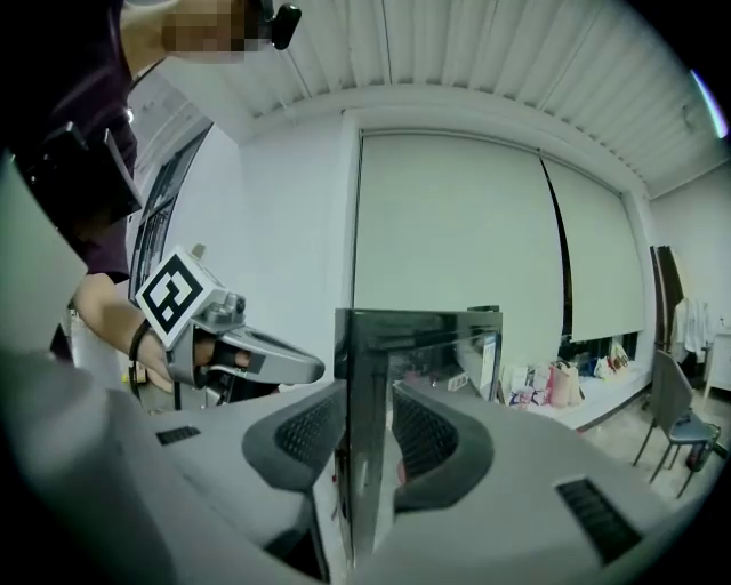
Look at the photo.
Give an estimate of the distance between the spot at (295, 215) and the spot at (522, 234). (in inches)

65.4 inches

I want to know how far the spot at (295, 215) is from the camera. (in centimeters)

103.9 centimeters

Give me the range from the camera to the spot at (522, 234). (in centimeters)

101.6 centimeters

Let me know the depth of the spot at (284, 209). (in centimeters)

105.9 centimeters

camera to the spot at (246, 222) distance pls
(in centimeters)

112.1 centimeters

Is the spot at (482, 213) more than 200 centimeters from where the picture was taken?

no

